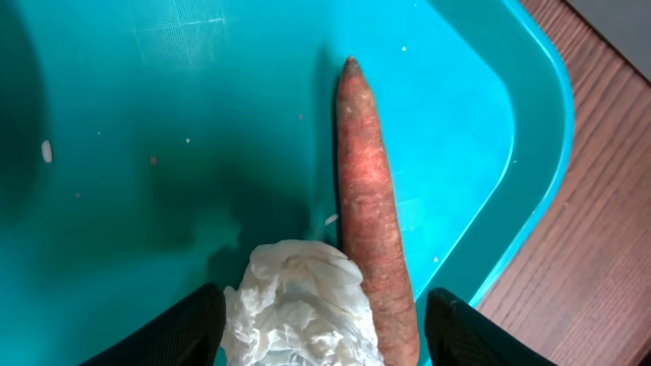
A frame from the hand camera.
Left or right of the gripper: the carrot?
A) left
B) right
B

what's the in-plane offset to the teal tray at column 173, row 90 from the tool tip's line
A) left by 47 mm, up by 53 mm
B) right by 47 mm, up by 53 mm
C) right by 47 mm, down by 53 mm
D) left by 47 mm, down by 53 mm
A

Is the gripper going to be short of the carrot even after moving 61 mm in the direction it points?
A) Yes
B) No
B

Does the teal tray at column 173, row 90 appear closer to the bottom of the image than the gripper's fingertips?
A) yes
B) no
B

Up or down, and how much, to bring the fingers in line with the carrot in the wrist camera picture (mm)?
Up by 17 mm.

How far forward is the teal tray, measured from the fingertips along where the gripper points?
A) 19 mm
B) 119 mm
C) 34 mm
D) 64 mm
C

